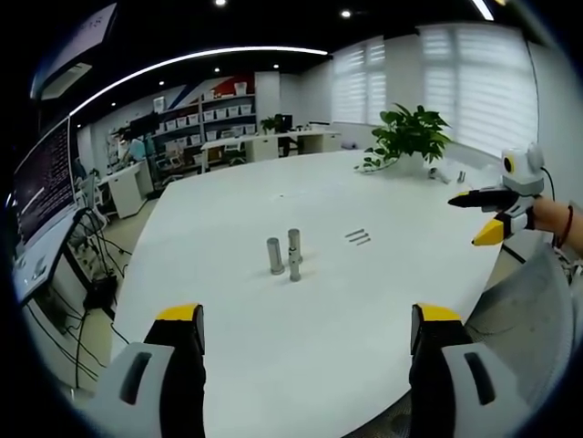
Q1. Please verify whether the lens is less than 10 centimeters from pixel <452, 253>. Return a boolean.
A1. False

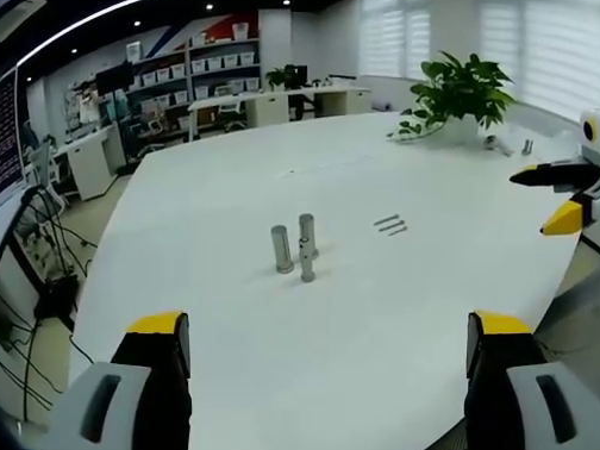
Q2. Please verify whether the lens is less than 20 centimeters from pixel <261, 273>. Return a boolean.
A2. False

